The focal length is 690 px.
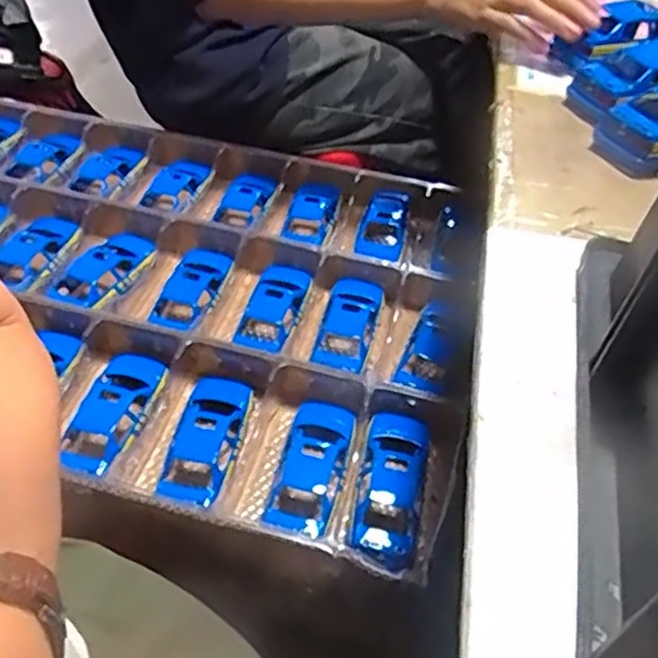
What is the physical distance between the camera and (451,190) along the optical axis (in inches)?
30.19

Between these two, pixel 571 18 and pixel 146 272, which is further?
pixel 146 272

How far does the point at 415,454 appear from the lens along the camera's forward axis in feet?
1.75

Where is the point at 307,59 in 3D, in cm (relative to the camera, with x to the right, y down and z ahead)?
(-2.9, -36.5, 93.9)

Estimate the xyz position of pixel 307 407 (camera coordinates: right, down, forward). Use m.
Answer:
(-0.018, 0.064, 0.572)

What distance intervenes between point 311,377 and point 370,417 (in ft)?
0.19

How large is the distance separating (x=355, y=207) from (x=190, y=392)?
0.31 metres

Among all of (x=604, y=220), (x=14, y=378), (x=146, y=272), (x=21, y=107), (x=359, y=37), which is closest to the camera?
(x=14, y=378)

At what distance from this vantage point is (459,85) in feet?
3.31

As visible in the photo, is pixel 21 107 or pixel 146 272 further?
pixel 21 107

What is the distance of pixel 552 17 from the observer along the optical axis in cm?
54.0

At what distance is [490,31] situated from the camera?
582 millimetres

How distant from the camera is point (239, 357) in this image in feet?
1.91

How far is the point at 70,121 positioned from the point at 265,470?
524mm

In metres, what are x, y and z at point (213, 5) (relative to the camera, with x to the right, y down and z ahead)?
(-0.121, -0.338, 0.724)

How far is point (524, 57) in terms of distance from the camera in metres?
0.58

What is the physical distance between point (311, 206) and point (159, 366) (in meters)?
0.27

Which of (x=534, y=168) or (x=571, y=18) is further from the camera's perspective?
(x=571, y=18)

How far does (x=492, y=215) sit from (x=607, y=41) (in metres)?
0.24

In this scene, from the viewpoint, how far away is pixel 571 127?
49.7 centimetres

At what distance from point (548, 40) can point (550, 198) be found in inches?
7.72

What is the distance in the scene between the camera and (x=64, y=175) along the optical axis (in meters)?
0.78

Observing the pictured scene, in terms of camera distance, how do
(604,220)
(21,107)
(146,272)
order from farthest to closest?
(21,107) > (146,272) > (604,220)
